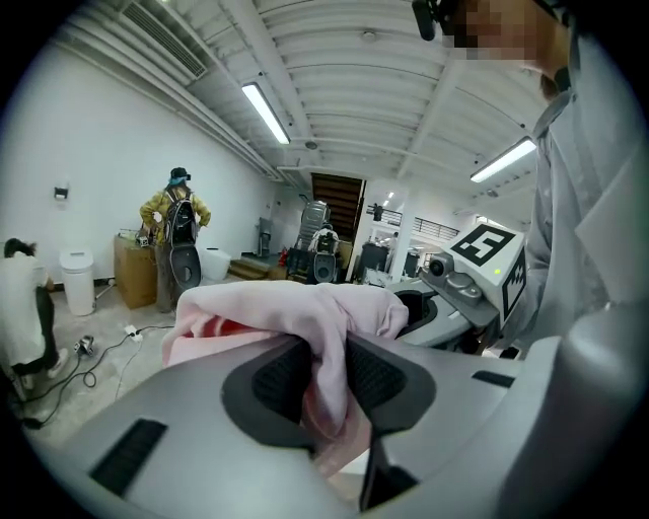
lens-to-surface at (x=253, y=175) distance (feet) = 10.6
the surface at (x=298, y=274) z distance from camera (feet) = 9.8
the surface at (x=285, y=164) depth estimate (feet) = 10.7
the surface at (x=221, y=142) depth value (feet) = 6.6
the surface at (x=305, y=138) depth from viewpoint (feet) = 6.8
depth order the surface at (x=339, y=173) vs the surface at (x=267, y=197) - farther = surface at (x=267, y=197)
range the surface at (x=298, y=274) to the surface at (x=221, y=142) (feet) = 9.5
